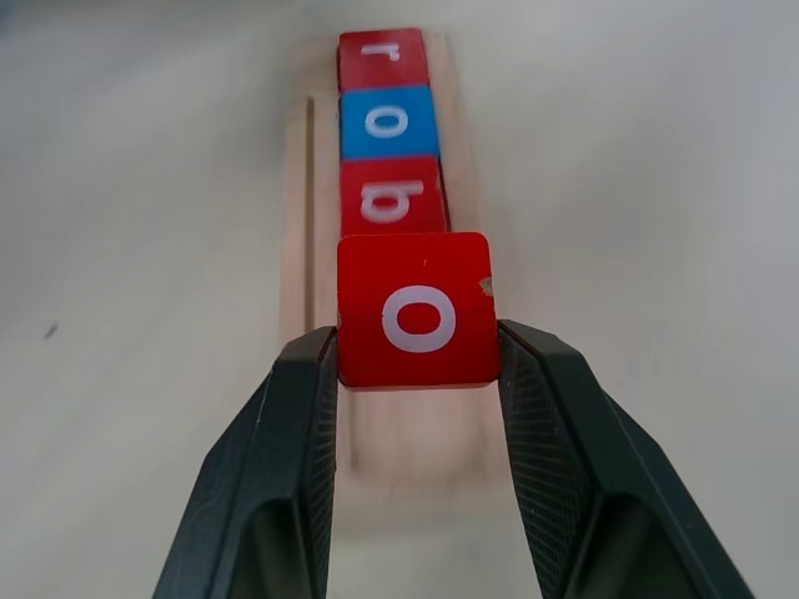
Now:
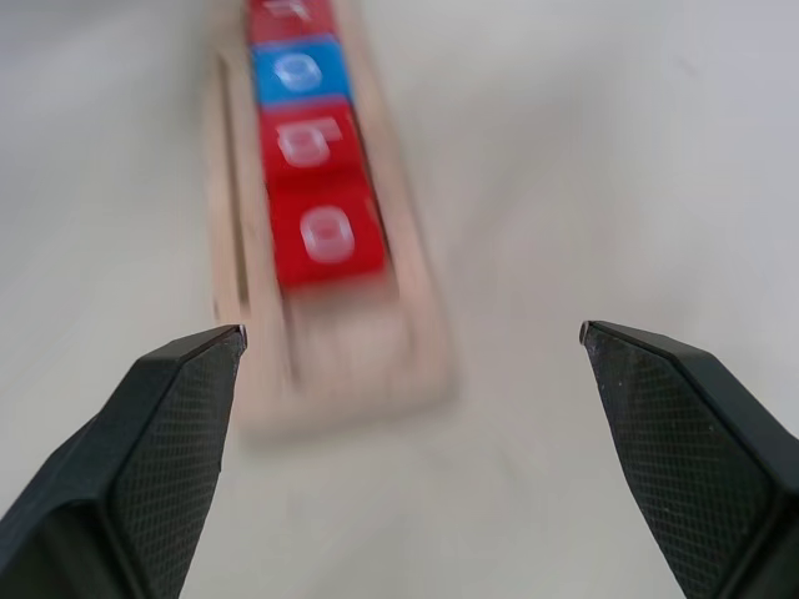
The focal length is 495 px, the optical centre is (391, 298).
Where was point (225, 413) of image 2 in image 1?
on the gripper
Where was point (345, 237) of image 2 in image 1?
moved
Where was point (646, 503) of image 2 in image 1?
on the gripper
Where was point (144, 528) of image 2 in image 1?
on the gripper
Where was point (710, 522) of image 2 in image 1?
on the gripper
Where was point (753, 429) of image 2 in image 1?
on the gripper
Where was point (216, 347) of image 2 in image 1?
on the gripper
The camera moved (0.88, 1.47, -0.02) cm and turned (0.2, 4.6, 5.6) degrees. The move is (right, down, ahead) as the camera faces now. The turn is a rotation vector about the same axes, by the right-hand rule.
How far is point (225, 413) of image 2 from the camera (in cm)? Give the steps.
In image 1: it moves with the camera, so can't triangulate
Estimated depth ≈ 9.4 cm
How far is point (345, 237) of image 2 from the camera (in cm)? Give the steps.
In image 1: it moved, so can't triangulate
Estimated depth ≈ 14.5 cm
